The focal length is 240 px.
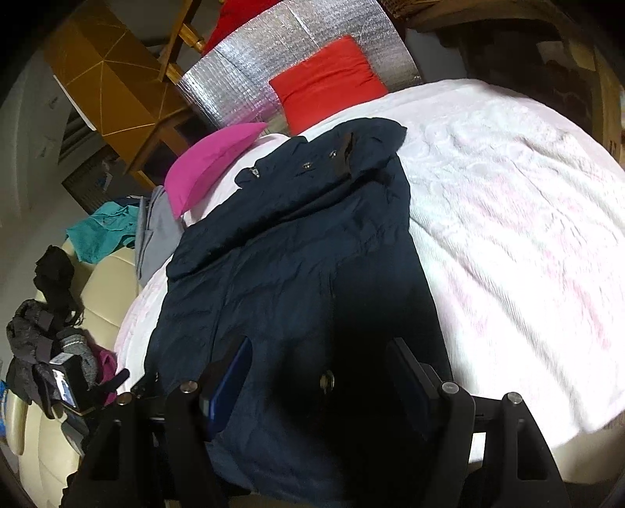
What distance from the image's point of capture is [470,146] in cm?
22.5

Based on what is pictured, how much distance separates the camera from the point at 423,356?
0.128 meters

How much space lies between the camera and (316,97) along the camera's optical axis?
2.311ft

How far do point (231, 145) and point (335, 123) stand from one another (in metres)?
0.313

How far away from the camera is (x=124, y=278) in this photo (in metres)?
0.700

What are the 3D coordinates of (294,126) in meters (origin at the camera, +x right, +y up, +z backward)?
(-0.079, 0.551, -0.764)

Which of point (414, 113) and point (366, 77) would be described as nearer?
point (414, 113)

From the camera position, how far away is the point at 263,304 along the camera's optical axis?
0.225 m

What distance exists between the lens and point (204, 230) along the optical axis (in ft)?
1.255

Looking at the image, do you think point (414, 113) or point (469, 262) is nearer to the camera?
point (469, 262)

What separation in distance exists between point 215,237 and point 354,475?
0.352 metres

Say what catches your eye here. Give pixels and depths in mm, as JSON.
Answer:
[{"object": "pink cushion", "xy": [211, 164], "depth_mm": 619}]

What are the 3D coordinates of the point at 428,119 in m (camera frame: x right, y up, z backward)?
(0.197, 0.272, -0.321)

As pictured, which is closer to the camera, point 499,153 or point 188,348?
point 499,153

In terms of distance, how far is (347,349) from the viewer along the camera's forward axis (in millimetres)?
156

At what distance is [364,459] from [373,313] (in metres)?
0.100

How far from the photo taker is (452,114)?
292 mm

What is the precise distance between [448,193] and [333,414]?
0.220 meters
